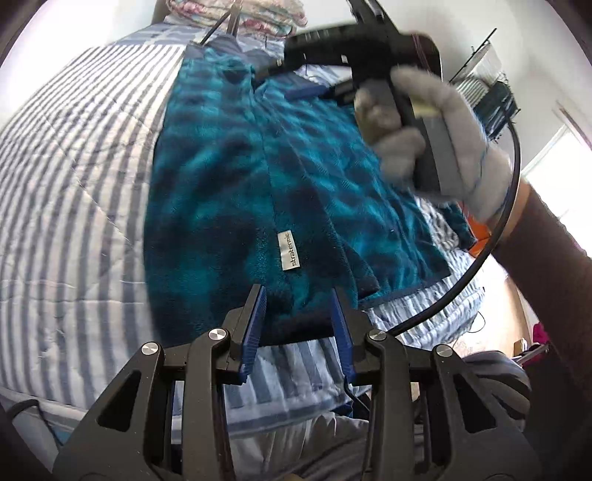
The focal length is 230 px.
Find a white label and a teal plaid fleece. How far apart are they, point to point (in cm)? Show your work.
White label: at (290, 252), depth: about 16.8 cm
Teal plaid fleece: at (229, 192), depth: about 18.3 cm
Gap in the image plane: about 7.0 cm
Depth gap = 18.3 - 16.8 = 1.5 cm
Straight-line distance = sqrt(gap in the image plane^2 + depth gap^2) = sqrt(7.0^2 + 1.5^2) = 7.2 cm
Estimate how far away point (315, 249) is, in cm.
17.0
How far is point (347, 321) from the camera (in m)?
0.088
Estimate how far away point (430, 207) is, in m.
0.423
